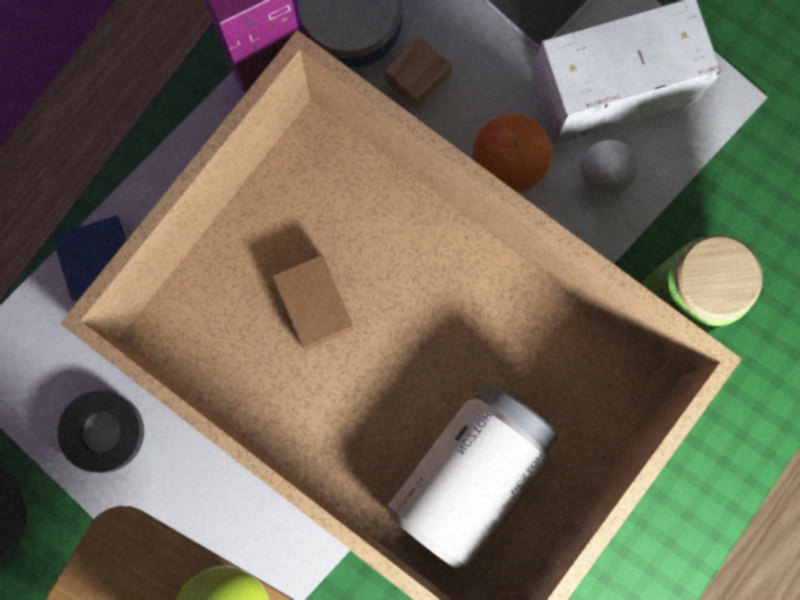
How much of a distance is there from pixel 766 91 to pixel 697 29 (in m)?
0.110

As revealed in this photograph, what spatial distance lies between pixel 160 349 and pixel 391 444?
19.1 centimetres

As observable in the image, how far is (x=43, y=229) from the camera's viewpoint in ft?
5.399

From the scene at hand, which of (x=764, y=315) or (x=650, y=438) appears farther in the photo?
(x=764, y=315)

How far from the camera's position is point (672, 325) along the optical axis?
0.854 m

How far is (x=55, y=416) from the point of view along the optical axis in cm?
96.2

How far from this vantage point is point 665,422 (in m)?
0.886

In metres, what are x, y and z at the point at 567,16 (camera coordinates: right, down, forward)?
(0.133, -0.225, 1.001)

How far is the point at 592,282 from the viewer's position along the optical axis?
89.8cm

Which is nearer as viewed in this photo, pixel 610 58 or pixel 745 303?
pixel 745 303

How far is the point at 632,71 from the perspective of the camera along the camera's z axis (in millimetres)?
925

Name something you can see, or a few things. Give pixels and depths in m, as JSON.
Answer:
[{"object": "jar", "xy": [709, 281], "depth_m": 0.847}]

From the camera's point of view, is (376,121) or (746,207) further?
(746,207)

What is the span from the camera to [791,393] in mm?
971

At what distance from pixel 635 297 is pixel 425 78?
24.9cm

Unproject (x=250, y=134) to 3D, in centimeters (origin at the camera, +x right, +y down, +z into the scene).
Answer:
(-10.8, -12.0, 91.3)

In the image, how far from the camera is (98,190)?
990 millimetres

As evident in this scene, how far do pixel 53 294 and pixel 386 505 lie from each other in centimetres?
30.4
